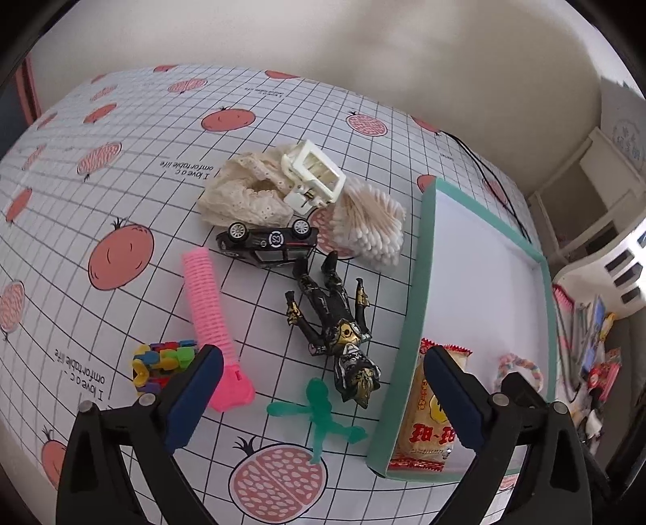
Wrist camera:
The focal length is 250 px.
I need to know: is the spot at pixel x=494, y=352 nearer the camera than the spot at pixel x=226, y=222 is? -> no
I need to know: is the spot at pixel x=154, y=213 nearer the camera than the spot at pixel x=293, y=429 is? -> no
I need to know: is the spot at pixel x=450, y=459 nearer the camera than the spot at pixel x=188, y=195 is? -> yes
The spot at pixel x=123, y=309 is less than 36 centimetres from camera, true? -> yes
